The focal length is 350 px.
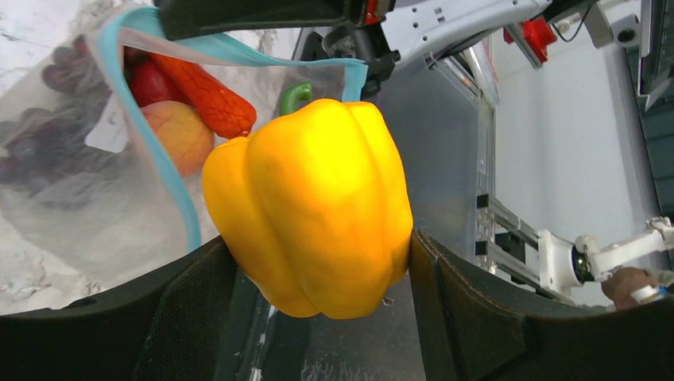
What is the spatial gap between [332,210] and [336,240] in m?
0.010

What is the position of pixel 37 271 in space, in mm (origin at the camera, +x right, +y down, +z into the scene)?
(-246, 63, 276)

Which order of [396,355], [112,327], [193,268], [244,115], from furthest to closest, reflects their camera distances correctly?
[396,355] > [244,115] > [193,268] > [112,327]

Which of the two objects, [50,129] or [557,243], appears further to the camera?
[557,243]

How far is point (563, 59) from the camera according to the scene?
2320 mm

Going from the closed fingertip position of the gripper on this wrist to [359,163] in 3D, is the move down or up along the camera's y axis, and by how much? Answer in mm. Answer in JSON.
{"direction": "up", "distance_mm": 28}

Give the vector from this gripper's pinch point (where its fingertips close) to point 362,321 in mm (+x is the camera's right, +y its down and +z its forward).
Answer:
(39, 161, 339)

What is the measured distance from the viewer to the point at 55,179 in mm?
295

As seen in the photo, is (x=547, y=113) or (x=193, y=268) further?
(x=547, y=113)

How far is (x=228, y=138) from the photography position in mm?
296

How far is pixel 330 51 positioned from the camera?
41.4 centimetres

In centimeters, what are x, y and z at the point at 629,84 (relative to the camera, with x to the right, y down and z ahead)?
(171.6, -65.5, 201.7)

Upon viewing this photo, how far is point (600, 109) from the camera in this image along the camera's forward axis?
2.059 metres

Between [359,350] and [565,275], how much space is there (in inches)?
25.68

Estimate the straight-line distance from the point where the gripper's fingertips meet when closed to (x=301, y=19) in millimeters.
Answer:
102

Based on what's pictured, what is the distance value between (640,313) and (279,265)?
99 millimetres

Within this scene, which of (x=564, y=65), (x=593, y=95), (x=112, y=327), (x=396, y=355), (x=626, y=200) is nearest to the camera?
(x=112, y=327)

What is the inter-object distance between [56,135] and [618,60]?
2785mm

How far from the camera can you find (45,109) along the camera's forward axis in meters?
0.296

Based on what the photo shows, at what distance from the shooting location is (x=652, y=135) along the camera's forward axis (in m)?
1.853

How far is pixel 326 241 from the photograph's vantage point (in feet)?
0.357

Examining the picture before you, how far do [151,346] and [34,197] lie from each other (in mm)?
301

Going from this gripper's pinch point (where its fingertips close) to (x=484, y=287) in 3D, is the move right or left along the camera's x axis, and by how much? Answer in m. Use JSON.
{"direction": "right", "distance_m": 0.043}

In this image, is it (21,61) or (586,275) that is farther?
(586,275)

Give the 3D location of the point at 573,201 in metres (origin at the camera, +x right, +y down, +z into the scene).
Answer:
(1.347, 0.036, 1.969)

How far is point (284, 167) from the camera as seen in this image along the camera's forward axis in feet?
0.338

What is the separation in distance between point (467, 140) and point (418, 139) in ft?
0.656
